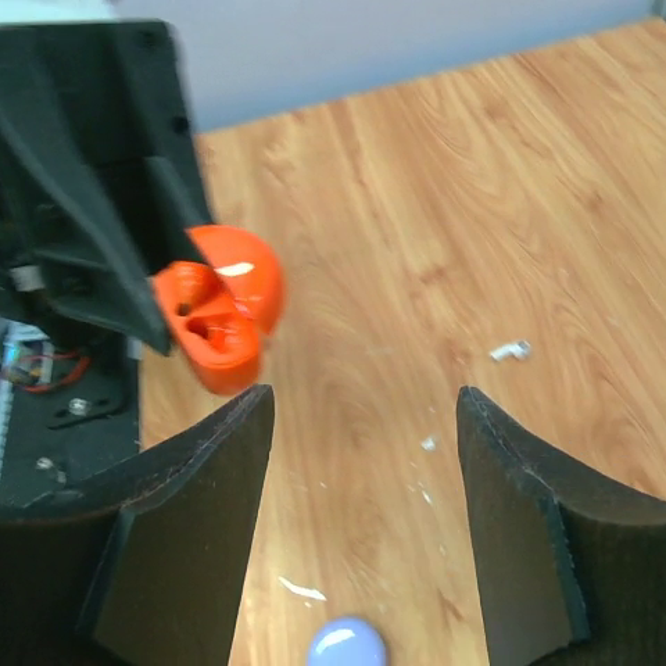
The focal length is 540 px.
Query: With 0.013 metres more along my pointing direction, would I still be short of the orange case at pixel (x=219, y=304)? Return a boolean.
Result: true
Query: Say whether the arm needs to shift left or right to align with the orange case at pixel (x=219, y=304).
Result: left
